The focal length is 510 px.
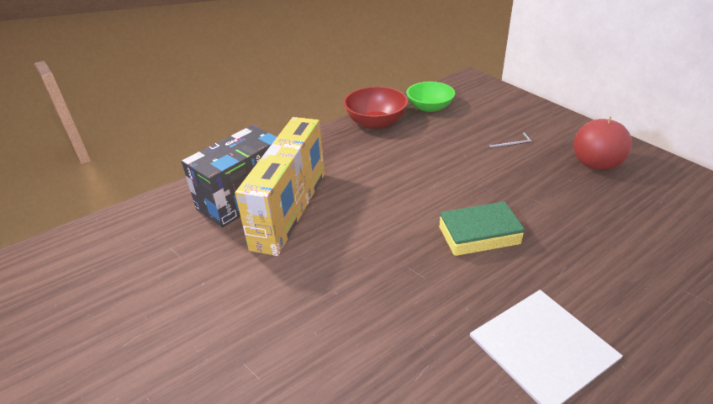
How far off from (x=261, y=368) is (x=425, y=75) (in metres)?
2.27

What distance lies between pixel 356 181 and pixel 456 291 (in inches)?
9.40

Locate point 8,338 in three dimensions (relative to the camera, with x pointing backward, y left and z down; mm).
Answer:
(-533, 366, 144)

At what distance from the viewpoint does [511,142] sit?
0.78 m

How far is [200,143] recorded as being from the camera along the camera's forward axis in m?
2.13

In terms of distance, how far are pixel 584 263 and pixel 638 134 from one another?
45.0 cm

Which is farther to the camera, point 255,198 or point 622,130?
point 622,130

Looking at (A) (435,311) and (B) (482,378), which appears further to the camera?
(A) (435,311)

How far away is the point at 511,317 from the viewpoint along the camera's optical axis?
1.712ft

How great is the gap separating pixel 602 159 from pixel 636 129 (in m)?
0.29

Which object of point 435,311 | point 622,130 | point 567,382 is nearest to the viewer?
point 567,382

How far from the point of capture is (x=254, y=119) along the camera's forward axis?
2280 mm

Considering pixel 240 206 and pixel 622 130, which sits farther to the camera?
pixel 622 130

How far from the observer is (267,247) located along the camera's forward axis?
0.61 m

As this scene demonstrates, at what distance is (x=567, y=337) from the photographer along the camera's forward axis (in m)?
0.50

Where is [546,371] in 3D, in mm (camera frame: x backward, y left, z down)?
(-472, -177, 158)

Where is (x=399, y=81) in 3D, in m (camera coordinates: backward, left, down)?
(-2.523, -0.216, -0.602)

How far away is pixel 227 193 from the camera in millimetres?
639

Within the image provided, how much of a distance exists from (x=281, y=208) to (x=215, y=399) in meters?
0.22

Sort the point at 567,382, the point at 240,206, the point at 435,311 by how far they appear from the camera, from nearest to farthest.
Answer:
the point at 567,382 < the point at 435,311 < the point at 240,206

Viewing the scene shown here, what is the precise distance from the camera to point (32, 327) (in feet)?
1.78

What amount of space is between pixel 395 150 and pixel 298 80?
1.91 meters

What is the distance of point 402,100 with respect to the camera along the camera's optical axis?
33.52 inches
